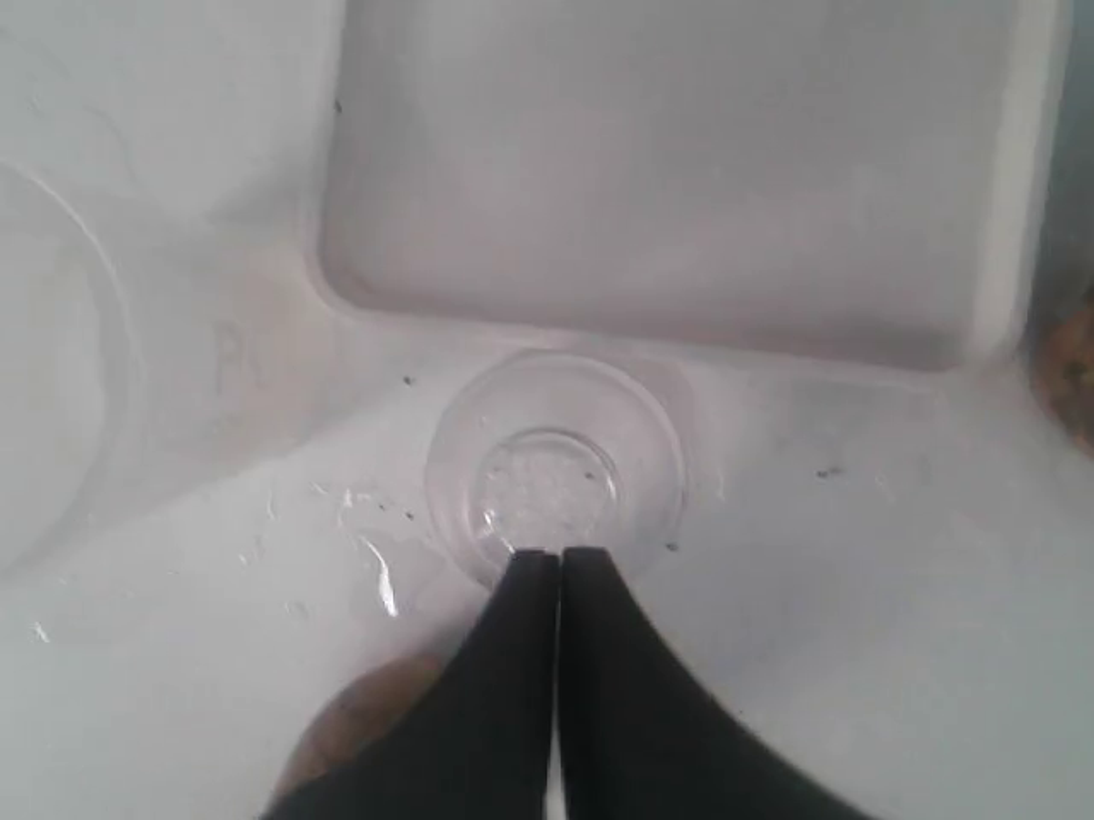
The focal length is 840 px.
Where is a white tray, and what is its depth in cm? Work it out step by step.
Location: (807, 178)
Endpoints: (338, 113), (1043, 190)
Size in the image = √((1043 - 338)² + (190 - 113)²) = 709 px
Real size ≈ 24.0 cm
Depth = focal length · real size / size in the image = 840 · 24.0 / 709 = 28.4 cm
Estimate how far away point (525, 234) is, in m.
0.30
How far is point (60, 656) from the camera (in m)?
0.32
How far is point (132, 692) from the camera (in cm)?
31.7
